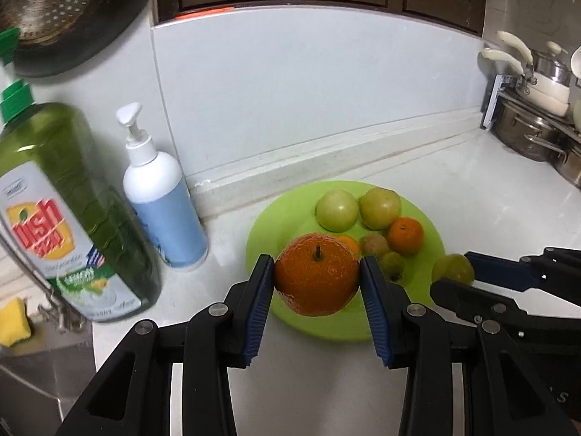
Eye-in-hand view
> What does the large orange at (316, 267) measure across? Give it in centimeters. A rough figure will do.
4
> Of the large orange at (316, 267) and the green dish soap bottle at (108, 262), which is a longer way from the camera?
green dish soap bottle
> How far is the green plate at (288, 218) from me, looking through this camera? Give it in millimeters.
312
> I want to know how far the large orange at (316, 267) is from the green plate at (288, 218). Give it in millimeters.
211
